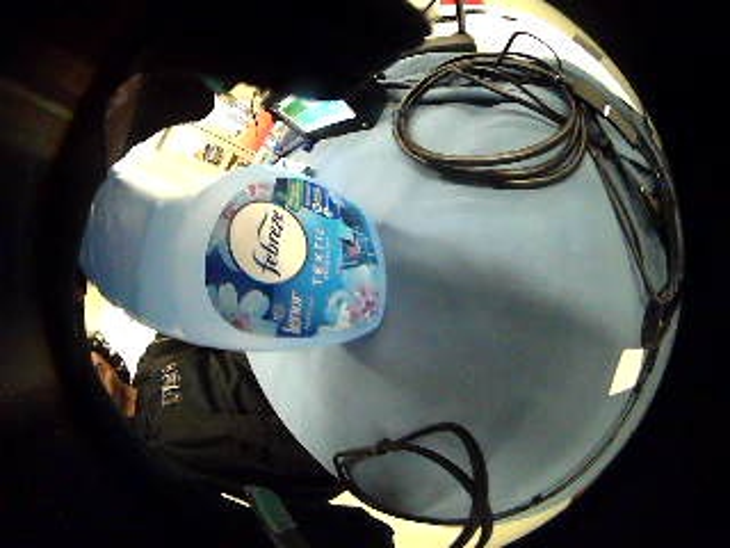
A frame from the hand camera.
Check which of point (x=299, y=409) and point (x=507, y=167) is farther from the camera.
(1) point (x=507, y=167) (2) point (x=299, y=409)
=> 2
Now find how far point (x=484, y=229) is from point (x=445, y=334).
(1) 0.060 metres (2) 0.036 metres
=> 1
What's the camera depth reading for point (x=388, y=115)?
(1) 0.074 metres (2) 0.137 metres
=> 2
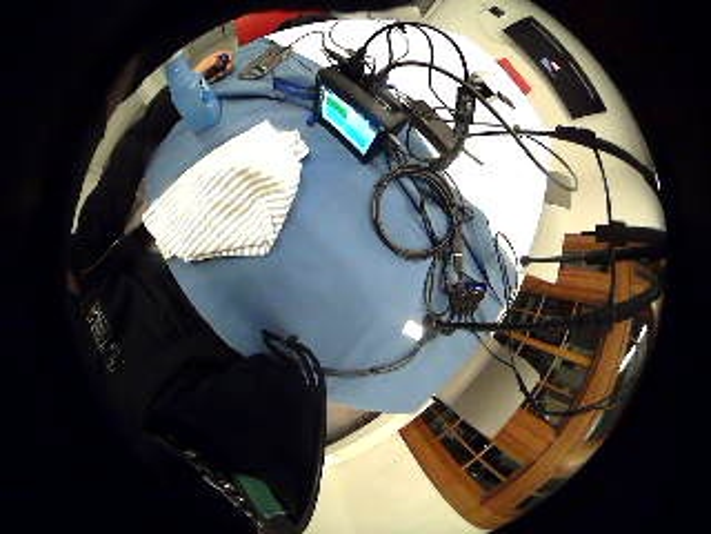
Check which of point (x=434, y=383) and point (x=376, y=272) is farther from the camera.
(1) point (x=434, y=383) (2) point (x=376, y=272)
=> 1
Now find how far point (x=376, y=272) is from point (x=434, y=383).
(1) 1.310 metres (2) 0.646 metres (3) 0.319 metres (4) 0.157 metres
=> 3
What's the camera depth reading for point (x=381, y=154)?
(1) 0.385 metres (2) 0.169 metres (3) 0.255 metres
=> 3
